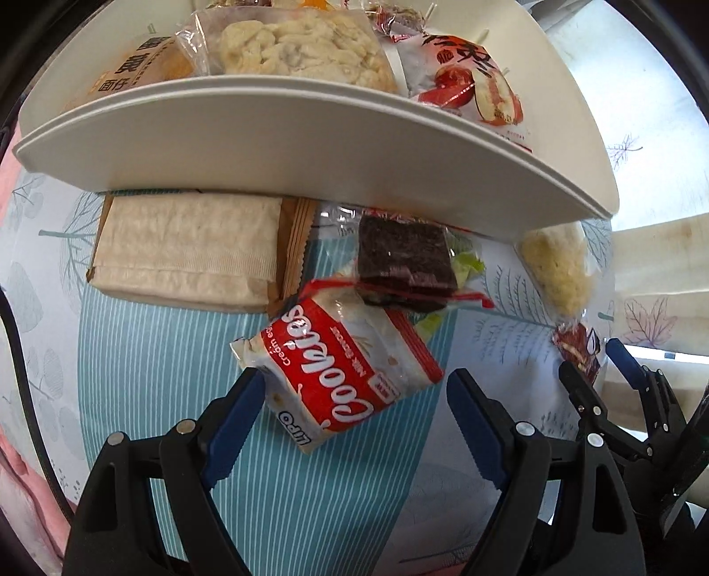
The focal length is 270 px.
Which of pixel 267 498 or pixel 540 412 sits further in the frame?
pixel 540 412

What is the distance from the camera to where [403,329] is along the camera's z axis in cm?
10.8

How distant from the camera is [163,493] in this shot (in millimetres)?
94

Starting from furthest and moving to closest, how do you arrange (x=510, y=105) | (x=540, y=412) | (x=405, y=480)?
(x=540, y=412)
(x=405, y=480)
(x=510, y=105)

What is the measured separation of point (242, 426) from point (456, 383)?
7.7cm

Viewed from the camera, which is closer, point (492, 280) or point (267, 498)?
point (267, 498)

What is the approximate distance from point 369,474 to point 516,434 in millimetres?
87

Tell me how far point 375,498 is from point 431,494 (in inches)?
1.41

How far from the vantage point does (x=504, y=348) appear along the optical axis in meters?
0.14

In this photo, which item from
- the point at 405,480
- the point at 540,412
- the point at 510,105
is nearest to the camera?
the point at 510,105

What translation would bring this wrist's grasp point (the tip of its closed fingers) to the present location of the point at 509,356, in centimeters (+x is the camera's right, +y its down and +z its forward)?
(9.4, -0.1, 1.3)

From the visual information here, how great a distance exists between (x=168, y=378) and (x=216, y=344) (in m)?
0.03

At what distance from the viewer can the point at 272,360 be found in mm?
101

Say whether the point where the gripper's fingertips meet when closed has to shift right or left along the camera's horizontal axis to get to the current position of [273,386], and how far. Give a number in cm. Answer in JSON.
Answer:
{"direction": "left", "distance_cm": 3.2}

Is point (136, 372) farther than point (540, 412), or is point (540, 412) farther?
point (540, 412)

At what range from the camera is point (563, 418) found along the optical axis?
0.16m

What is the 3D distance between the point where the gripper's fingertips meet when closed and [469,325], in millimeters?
66

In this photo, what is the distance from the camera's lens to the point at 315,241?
12.2 centimetres

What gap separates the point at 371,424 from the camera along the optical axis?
12.2cm

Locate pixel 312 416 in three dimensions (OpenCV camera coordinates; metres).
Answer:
(-0.017, 0.047, 0.102)

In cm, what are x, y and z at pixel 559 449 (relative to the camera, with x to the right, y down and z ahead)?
(6.4, 4.7, 5.7)

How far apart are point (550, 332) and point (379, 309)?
0.448 ft

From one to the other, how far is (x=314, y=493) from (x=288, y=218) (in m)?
0.14

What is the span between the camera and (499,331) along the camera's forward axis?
0.467 ft

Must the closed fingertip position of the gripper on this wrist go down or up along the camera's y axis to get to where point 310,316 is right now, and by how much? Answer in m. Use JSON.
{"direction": "up", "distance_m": 0.029}

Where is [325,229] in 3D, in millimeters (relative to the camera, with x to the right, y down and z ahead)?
(-13, -33, 124)

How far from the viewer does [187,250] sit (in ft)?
0.34
